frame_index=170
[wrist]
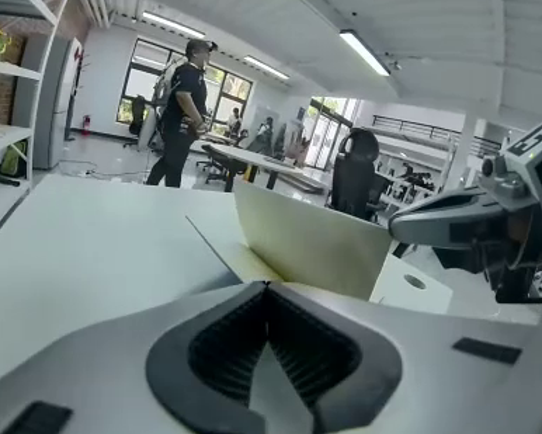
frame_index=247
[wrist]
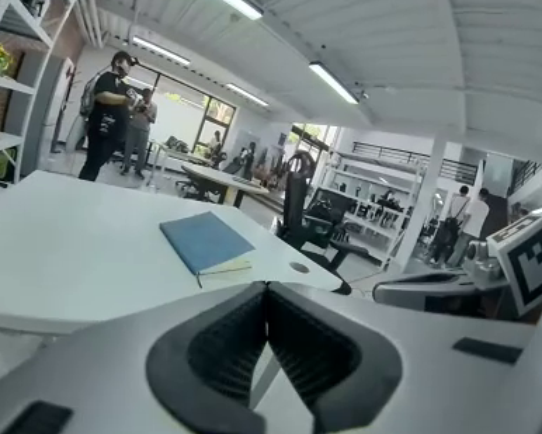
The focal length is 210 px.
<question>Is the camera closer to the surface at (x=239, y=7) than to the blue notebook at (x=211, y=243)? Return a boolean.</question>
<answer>false</answer>
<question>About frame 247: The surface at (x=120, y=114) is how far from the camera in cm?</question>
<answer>159cm</answer>
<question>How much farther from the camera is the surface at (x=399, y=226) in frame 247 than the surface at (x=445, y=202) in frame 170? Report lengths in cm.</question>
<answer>313cm</answer>
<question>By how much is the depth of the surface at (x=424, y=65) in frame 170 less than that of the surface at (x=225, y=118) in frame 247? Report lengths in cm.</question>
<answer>211cm</answer>
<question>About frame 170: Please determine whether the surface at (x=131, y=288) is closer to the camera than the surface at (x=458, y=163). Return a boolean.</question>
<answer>true</answer>
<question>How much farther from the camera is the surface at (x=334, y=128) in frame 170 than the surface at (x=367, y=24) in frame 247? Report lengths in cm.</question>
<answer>302cm</answer>
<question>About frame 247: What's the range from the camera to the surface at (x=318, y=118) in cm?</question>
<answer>442cm</answer>
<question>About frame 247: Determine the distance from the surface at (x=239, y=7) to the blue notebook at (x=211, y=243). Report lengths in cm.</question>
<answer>239cm</answer>
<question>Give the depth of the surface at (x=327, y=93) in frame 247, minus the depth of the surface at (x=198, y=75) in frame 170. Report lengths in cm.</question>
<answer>231cm</answer>
